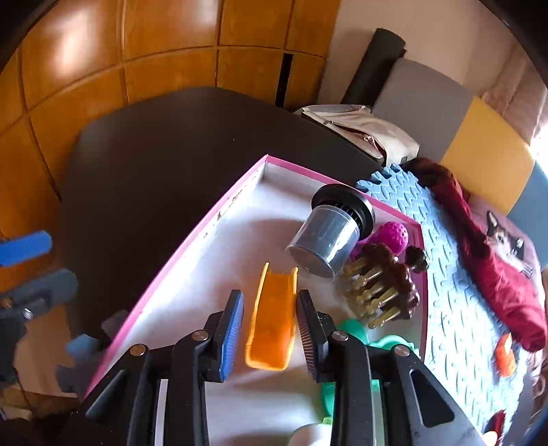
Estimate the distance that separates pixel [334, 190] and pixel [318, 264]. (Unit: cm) Roughly 6.2 centimeters.
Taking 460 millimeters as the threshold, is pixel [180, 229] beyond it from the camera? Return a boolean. False
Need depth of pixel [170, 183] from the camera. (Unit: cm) Roughly 24.1 centimeters.
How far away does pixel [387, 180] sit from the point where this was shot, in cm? Roughly 29.0 centimeters.
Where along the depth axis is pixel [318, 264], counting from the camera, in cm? Roughly 14.1 centimeters.
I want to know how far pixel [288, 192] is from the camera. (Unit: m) Roughly 0.224 meters.
